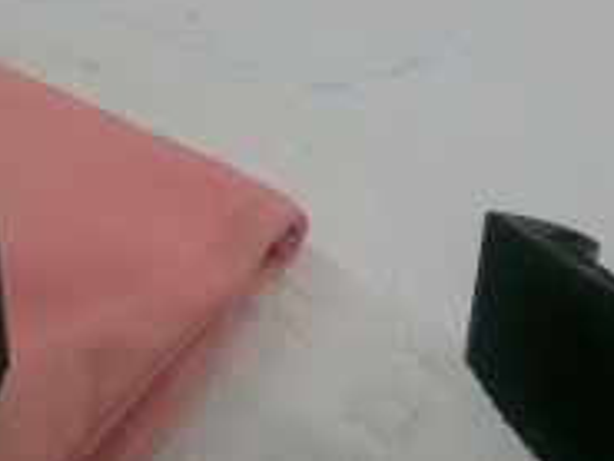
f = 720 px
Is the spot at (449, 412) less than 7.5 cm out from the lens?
no
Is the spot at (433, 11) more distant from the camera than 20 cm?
yes
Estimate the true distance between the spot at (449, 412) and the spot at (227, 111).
10.7 cm
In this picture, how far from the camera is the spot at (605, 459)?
8.4 cm
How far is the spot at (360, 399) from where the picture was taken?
15.3 cm
